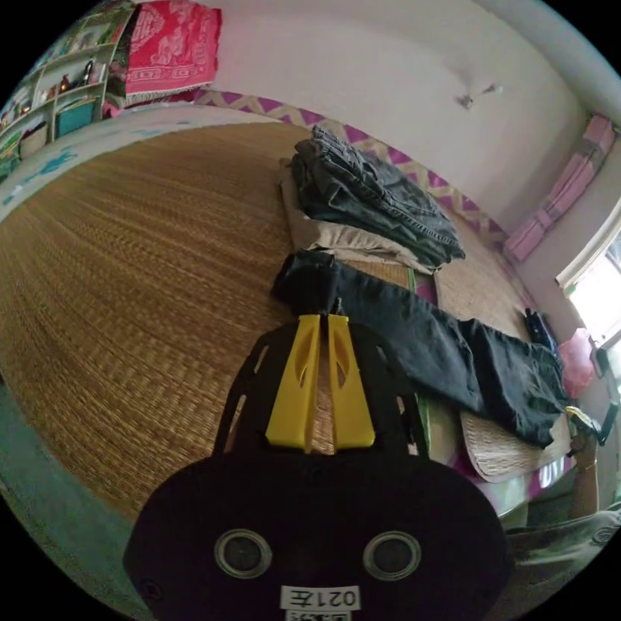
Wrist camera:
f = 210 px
range to the point at (x=394, y=443): 6 centimeters.
range to the point at (x=270, y=178): 46 centimeters.
point-to-point distance the point at (x=394, y=443)–the point at (x=264, y=161): 70 centimeters.
camera range to the point at (x=469, y=223): 153 centimeters.
shallower of the point at (x=463, y=402) and the point at (x=264, y=161): The point at (x=463, y=402).
